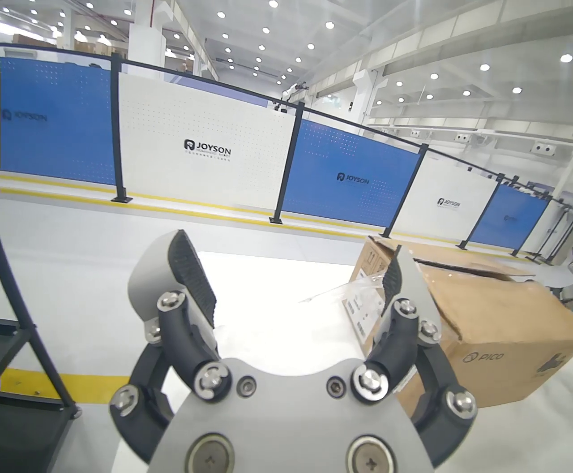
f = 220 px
Can you tell how far the surface at [344, 179] is from the camera in feet? Answer in a sentence.

The surface at [344, 179] sits about 7.7 ft away.

Estimate the extra distance from the camera to the surface at [95, 421] compared with the surface at [321, 328]. Measure in feet. Answer in a sentence.

The surface at [95, 421] sits 0.8 ft further back.

Looking at this photo, what's the depth of the surface at [471, 118] in feet? Tell me briefly.

Roughly 23.9 ft from the viewpoint.

what is distance of the surface at [444, 177] to the camera
Measure in feet. Answer in a sentence.

The depth is 8.4 ft.

So how far away from us is the surface at [463, 248] in this picture in feet? Answer in a sentence.

I'd say 10.1 ft.

How much distance separates the camera from the surface at [487, 420] in feet? Tell me briefly.

Estimated at 1.0 ft.

how far away is the surface at [463, 248] from the surface at [444, 177]
Measure in feet. Tell me briefly.

Roughly 4.1 ft.

